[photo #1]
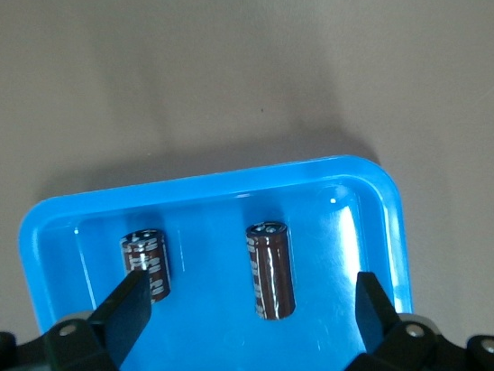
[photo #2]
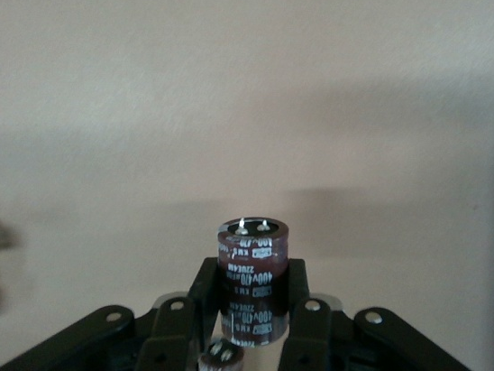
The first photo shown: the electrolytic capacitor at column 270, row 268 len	6.7 centimeters
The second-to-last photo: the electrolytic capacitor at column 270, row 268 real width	2.7 centimeters
